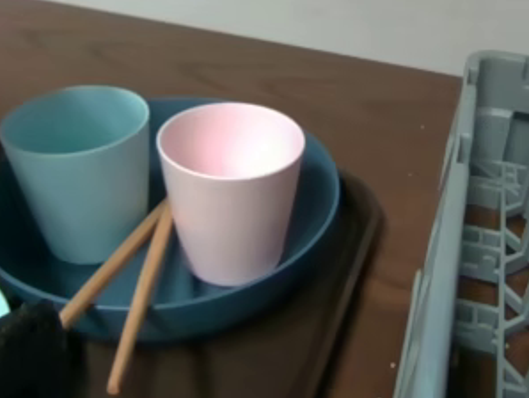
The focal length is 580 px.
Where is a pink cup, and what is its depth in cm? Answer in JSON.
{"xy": [231, 143], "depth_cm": 32.7}
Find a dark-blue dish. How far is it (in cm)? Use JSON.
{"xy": [196, 308], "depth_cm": 26.6}
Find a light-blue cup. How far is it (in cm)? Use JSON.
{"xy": [77, 132], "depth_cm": 33.3}
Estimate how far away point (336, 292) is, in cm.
32.8
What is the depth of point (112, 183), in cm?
29.3
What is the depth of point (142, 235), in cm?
29.2
